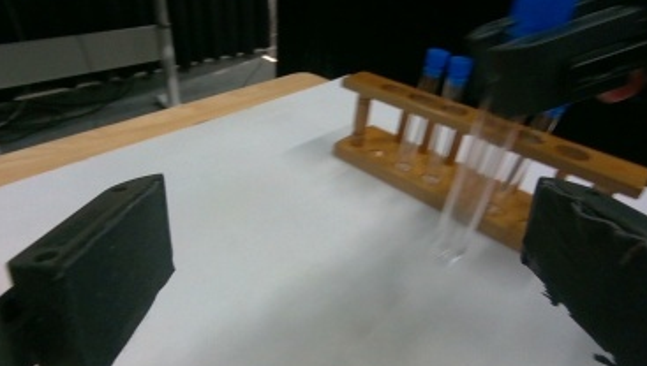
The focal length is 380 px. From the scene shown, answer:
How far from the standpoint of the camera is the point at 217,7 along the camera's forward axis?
220.3 cm

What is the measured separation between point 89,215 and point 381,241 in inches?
10.11

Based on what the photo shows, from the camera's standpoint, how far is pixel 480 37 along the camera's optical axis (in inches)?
5.07

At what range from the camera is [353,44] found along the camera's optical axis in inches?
49.90

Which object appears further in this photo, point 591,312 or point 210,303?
point 210,303

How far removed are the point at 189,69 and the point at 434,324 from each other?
2.310 metres

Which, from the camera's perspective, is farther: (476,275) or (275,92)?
(275,92)

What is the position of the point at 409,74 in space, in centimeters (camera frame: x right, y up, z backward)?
(25.9, 32.7, -115.7)

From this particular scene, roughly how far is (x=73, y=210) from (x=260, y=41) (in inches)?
96.79

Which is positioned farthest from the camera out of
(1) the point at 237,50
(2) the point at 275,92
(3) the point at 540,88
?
(1) the point at 237,50

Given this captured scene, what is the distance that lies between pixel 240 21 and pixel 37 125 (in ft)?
4.259

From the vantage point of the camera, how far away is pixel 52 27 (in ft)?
5.167

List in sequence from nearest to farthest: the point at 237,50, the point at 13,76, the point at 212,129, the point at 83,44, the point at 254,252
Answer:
the point at 254,252 < the point at 212,129 < the point at 13,76 < the point at 83,44 < the point at 237,50

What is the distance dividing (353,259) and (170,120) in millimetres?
325

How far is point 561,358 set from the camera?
0.777 feet

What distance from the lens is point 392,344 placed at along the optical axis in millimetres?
234

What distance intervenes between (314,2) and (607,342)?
140.2 centimetres

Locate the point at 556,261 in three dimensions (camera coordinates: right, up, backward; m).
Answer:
(0.049, -0.017, -0.083)

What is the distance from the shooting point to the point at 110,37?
4.942 feet

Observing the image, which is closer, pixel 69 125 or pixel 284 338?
pixel 284 338

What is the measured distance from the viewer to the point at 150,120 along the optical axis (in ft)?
1.572

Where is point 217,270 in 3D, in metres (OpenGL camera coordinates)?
(-0.075, -0.061, -0.268)

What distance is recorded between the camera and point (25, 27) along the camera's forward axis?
1.502m
